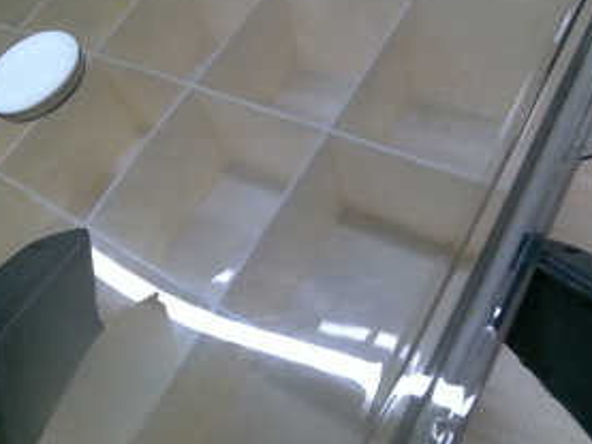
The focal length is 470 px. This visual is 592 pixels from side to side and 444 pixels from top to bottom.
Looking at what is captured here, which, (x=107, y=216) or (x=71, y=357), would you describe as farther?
(x=107, y=216)

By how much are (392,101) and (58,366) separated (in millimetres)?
153

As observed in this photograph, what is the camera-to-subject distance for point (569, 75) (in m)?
0.101

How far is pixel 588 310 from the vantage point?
0.073 m

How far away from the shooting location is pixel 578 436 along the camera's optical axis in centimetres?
14.2

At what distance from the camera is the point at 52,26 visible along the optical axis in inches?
8.71

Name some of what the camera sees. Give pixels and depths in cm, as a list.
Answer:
- disc (33,71): 14.0 cm

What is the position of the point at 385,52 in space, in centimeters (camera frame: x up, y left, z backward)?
(5.9, -3.1, -16.5)

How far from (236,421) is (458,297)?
0.343 feet

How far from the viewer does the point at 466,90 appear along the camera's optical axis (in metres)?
0.189

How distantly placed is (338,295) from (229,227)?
53mm

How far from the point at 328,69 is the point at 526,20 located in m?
0.081

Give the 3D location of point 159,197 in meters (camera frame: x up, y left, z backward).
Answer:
(0.009, 0.053, -0.174)

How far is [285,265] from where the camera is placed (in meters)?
0.158

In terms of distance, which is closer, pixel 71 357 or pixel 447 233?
pixel 71 357

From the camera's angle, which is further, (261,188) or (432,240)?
(261,188)

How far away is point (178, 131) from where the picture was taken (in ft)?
0.556

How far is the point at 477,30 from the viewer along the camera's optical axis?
16.9cm
